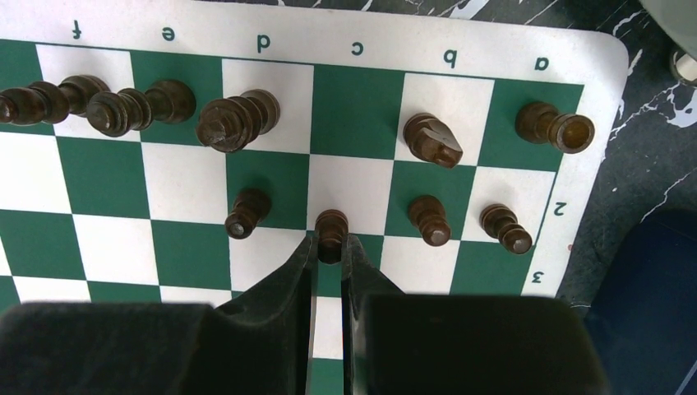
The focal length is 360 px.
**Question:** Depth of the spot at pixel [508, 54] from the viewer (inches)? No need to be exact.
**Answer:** I'd estimate 6 inches.

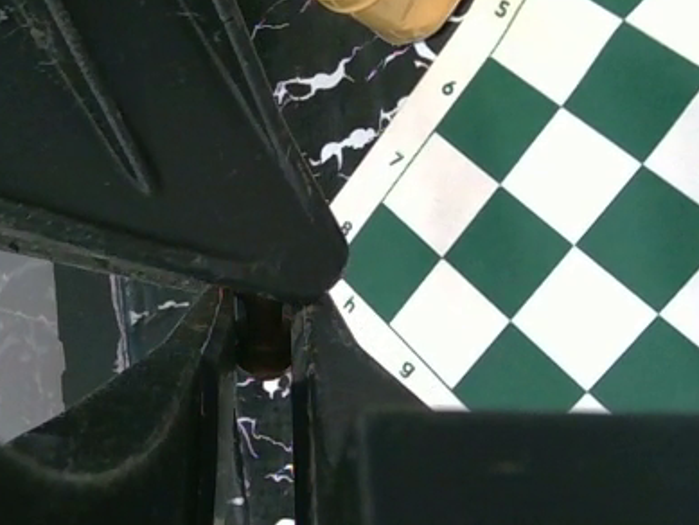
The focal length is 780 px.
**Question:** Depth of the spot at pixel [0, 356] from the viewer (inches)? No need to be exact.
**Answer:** I'd estimate 18 inches.

